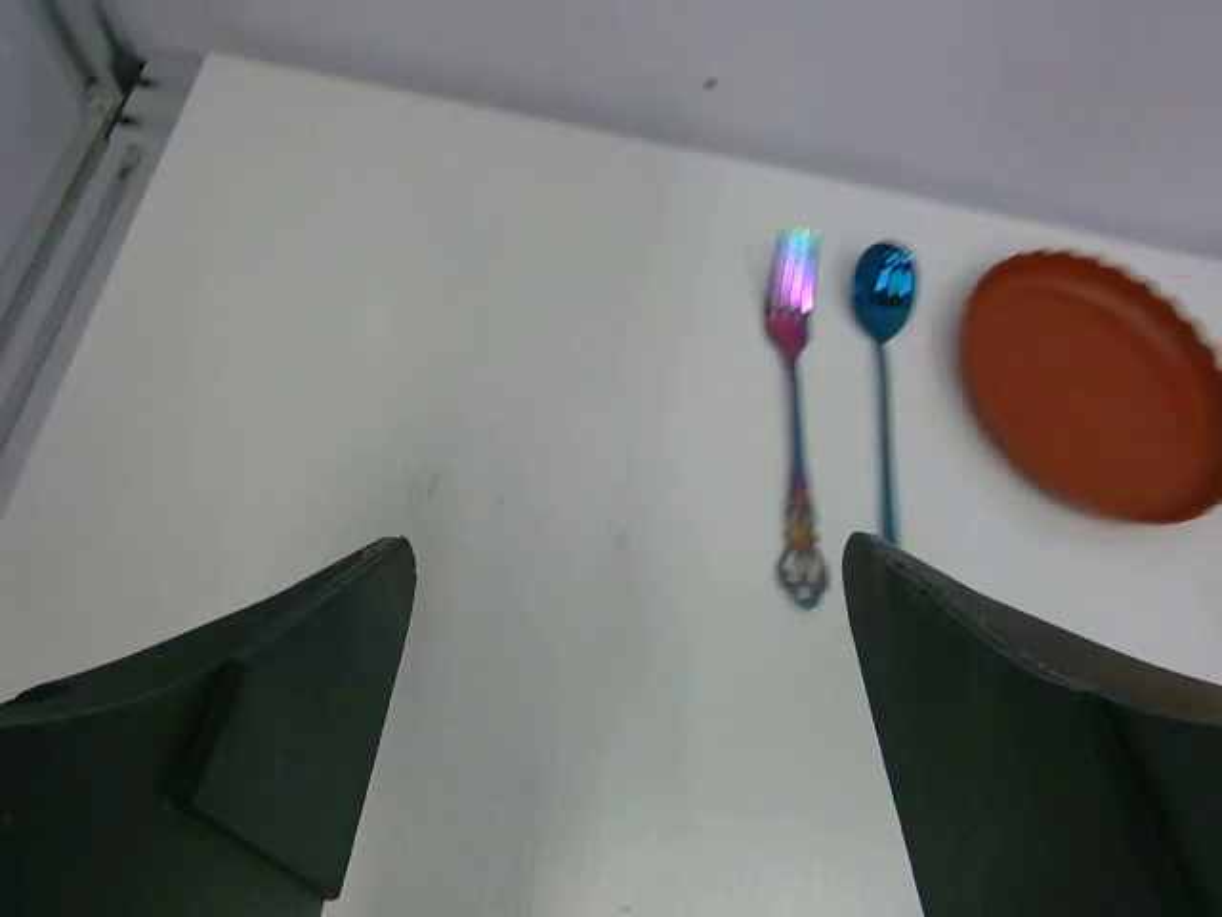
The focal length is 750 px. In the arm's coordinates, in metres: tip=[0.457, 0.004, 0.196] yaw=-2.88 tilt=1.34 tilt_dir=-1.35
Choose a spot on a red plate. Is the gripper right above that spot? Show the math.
Red plate: pixel (1093, 383)
Spot straight below the gripper: (550, 699)
Gap right in the image ≈ 0.307 m
Gap up in the image ≈ 0.186 m
Image right, in the arm's axes = (cos(yaw), sin(yaw)) = (cos(-2.88), sin(-2.88)) = (-0.966, -0.259)
Image up, in the arm's axes = (-sin(yaw), cos(yaw)) = (0.259, -0.966)
Move = gap right × image right + gap up × image up = 0.307 × (-0.966, -0.259) + 0.186 × (0.259, -0.966) = (-0.248, -0.259) m
Goal = tip + move = (0.457, 0.004) + (-0.248, -0.259) = (0.209, -0.255) m
Length of the move = √((-0.248)² + (-0.259)²) = 0.359 m
Lined up (within 0.02 m)? 0.359 ≥ 0.02, so no
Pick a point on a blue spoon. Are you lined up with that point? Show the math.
Blue spoon: pixel (884, 277)
Spot straight below the gripper: (550, 699)
Gap right in the image ≈ 0.168 m
Gap up in the image ≈ 0.220 m
Image right, in the arm's axes = (cos(yaw), sin(yaw)) = (cos(-2.88), sin(-2.88)) = (-0.966, -0.259)
Image up, in the arm's axes = (-sin(yaw), cos(yaw)) = (0.259, -0.966)
Move = gap right × image right + gap up × image up = 0.168 × (-0.966, -0.259) + 0.220 × (0.259, -0.966) = (-0.105, -0.256) m
Goal = tip + move = (0.457, 0.004) + (-0.105, -0.256) = (0.352, -0.252) m
Length of the move = √((-0.105)² + (-0.256)²) = 0.277 m
Lined up (within 0.02 m)? 0.277 ≥ 0.02, so no
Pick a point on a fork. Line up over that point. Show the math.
Fork: pixel (791, 287)
Spot straight below the gripper: (550, 699)
Gap right in the image ≈ 0.120 m
Gap up in the image ≈ 0.219 m
Image right, in the arm's axes = (cos(yaw), sin(yaw)) = (cos(-2.88), sin(-2.88)) = (-0.966, -0.259)
Image up, in the arm's axes = (-sin(yaw), cos(yaw)) = (0.259, -0.966)
Move = gap right × image right + gap up × image up = 0.120 × (-0.966, -0.259) + 0.219 × (0.259, -0.966) = (-0.059, -0.243) m
Goal = tip + move = (0.457, 0.004) + (-0.059, -0.243) = (0.398, -0.239) m
Length of the move = √((-0.059)² + (-0.243)²) = 0.250 m
Lined up before moving (within 0.02 m)? 0.250 ≥ 0.02, so no
